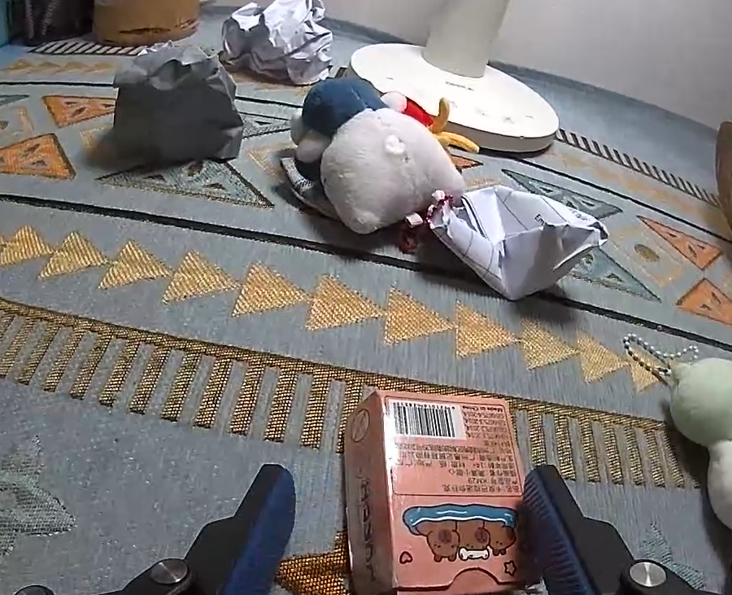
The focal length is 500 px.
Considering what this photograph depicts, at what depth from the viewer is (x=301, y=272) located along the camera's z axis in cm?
18.9

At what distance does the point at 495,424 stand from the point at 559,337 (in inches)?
3.18

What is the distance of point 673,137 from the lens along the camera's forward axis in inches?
16.29

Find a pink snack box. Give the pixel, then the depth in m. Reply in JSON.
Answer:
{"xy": [435, 496], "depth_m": 0.111}

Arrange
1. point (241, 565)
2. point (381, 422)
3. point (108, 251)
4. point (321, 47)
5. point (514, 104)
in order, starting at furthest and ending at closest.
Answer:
1. point (514, 104)
2. point (321, 47)
3. point (108, 251)
4. point (381, 422)
5. point (241, 565)

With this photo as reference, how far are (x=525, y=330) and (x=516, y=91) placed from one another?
247 mm

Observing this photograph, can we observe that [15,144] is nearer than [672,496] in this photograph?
No

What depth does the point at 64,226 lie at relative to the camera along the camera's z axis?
0.597 ft

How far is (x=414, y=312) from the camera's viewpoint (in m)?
0.186

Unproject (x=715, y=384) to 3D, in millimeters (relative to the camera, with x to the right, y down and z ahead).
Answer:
(133, 31, 155)

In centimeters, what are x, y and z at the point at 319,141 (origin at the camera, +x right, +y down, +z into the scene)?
(-2.1, -6.8, 21.1)

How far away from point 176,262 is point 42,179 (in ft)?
0.324

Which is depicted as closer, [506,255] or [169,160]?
[506,255]

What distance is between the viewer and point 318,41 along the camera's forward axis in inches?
11.59

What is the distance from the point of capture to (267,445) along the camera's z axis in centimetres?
13.6

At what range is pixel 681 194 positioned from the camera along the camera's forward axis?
13.90 inches

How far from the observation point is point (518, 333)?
0.190m

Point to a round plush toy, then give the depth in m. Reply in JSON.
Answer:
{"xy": [378, 162], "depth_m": 0.191}

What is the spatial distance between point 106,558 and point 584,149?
0.387 meters
